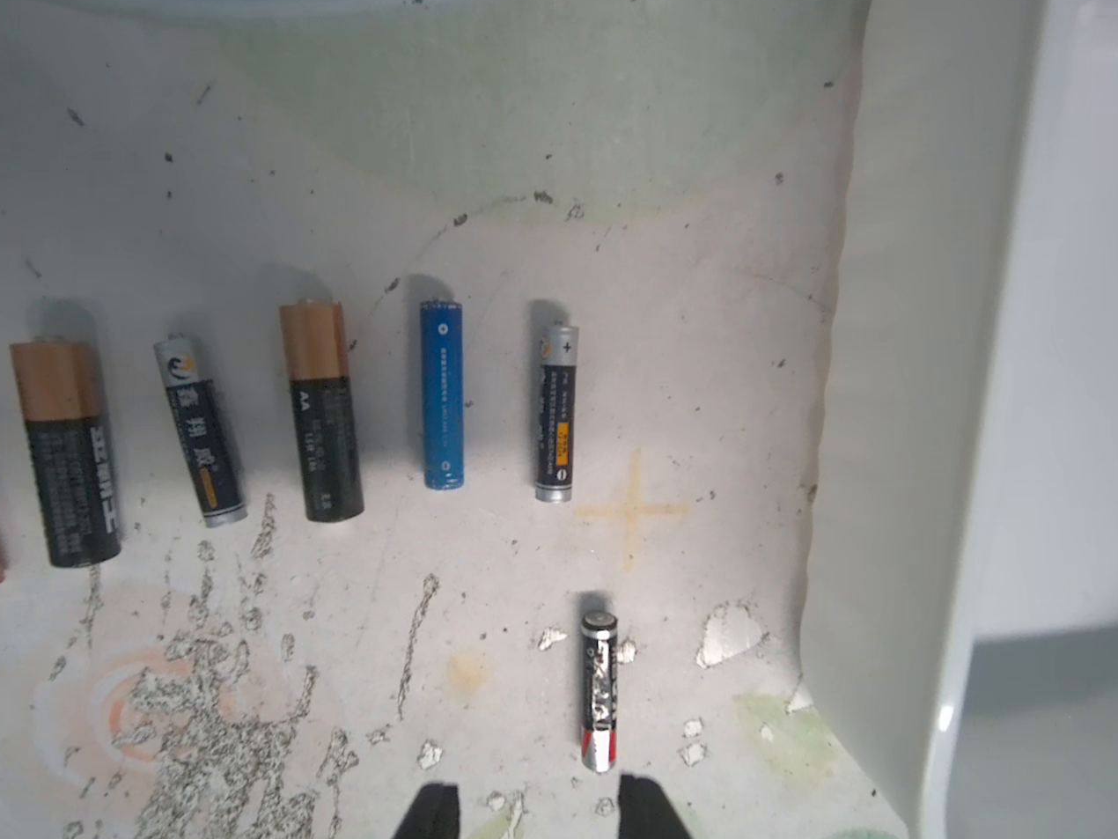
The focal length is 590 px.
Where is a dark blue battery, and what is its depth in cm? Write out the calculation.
Location: (442, 315)
Edges: (440, 300), (445, 488)
Span in pixels = √((445 - 440)² + (488 - 300)²) = 188 px
Physical span ≈ 4.3 cm
Distance = focal length × physical span / span in pixels = 590 × 4.3 / 188 = 13.5 cm
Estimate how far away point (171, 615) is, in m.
0.155
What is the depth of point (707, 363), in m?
0.161
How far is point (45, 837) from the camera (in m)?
0.162
